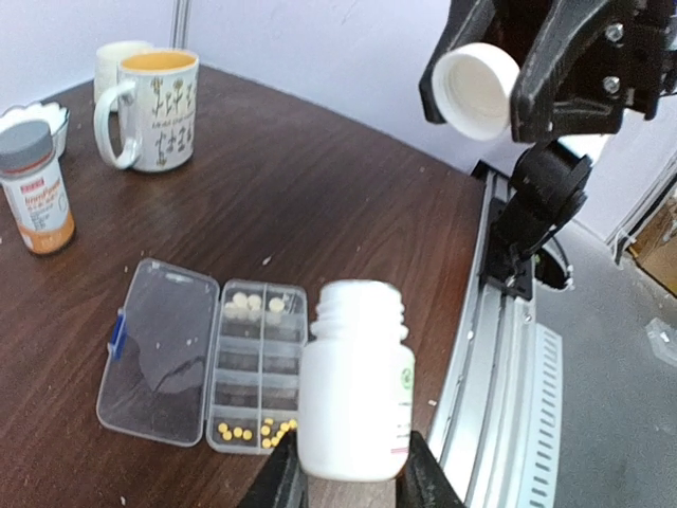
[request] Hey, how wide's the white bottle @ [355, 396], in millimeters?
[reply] Somewhere near 27 mm.
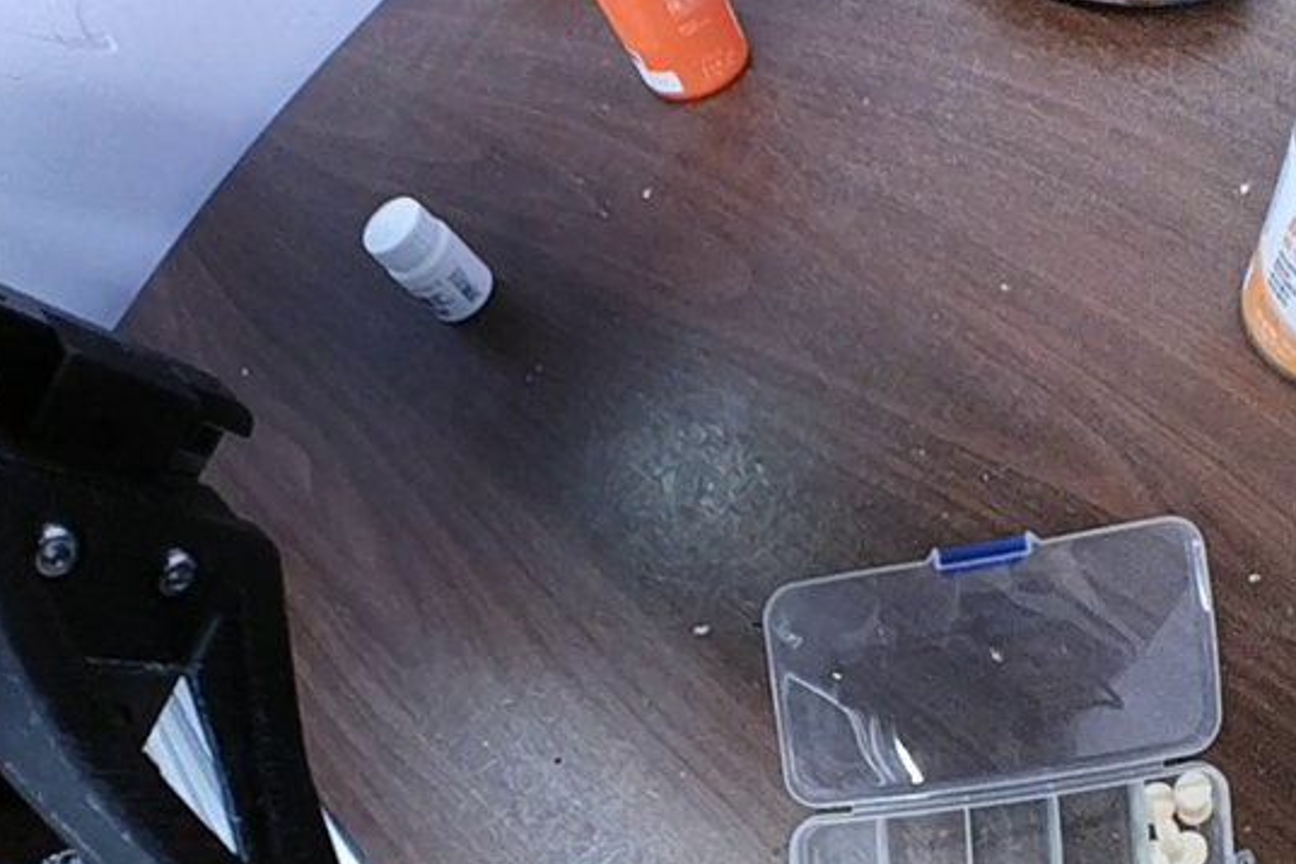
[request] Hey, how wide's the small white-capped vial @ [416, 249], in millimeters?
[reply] Somewhere near 31 mm.
